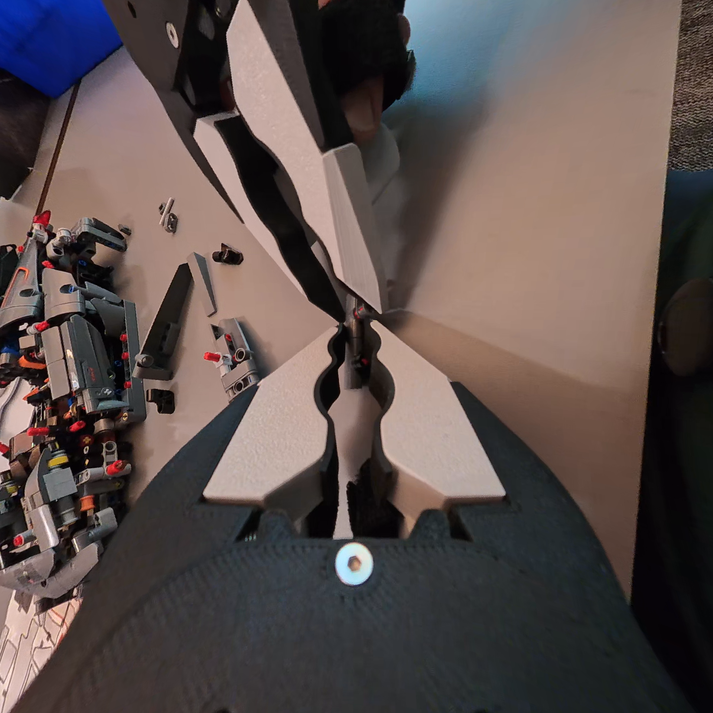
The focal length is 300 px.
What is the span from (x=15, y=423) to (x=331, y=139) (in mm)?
411

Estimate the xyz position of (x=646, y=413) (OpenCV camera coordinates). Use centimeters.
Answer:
(10.2, 2.0, 10.5)

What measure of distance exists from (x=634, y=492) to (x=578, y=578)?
0.07 metres

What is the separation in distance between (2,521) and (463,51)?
1.272 feet

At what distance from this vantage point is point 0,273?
0.720 ft

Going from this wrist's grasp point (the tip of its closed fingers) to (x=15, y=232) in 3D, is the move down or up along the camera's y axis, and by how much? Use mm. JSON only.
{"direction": "up", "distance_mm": 150}

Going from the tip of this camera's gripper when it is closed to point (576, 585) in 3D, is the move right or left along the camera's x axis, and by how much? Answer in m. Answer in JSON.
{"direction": "right", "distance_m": 0.037}

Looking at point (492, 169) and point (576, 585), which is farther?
point (492, 169)

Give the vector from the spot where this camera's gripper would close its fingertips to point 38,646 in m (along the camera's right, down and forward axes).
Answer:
(-0.239, 0.233, 0.073)

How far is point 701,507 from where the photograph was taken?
0.292 feet

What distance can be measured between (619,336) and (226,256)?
21.1cm

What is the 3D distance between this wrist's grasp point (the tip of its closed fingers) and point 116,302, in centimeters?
20.9

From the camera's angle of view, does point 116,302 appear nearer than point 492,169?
No

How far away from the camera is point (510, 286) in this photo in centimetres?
12.8

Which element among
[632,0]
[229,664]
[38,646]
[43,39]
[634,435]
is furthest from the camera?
[43,39]

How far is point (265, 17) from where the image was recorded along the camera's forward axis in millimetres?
78

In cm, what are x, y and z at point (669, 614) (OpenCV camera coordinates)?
(9.5, 7.9, 9.1)

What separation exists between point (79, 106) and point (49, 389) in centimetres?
40.7

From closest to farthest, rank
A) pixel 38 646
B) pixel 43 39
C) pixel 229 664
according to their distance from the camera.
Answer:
pixel 229 664
pixel 38 646
pixel 43 39

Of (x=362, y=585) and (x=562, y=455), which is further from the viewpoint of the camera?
(x=562, y=455)

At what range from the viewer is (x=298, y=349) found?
17.0 centimetres

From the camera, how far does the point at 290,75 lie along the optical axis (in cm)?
8.3

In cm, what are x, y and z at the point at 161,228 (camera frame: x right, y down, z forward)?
(-16.3, -10.7, 25.0)

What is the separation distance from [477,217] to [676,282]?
0.08 m

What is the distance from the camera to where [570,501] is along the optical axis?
0.205 feet

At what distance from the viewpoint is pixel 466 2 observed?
0.16 m

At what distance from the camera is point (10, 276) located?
22.5cm
